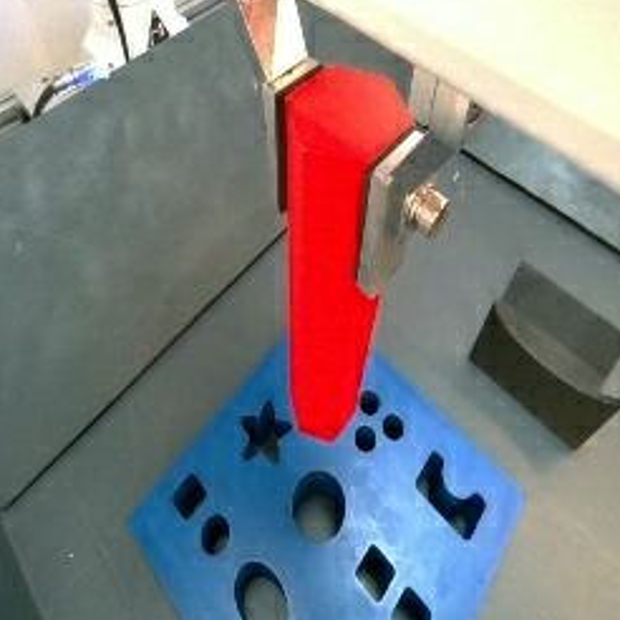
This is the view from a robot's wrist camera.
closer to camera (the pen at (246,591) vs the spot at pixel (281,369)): No pen visible
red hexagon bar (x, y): (328,260)
